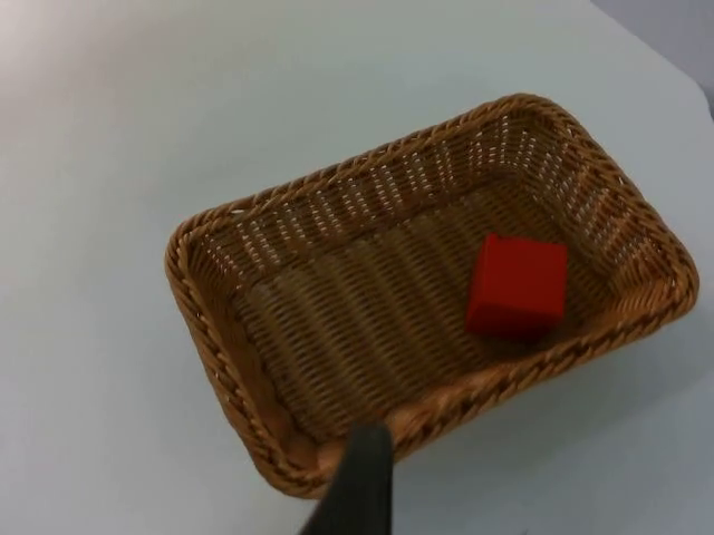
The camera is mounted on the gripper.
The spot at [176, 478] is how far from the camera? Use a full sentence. Looking through the camera, the spot at [176, 478] is about 40.9cm away.
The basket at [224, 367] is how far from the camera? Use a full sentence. Looking through the camera, the basket at [224, 367] is about 37.9cm away.
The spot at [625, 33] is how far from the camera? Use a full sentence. Looking through the camera, the spot at [625, 33] is about 61.5cm away.
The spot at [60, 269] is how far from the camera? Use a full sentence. Looking through the camera, the spot at [60, 269] is about 47.5cm away.
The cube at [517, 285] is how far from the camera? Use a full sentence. Looking through the camera, the cube at [517, 285] is about 40.4cm away.
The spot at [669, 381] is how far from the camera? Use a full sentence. Looking through the camera, the spot at [669, 381] is about 45.3cm away.
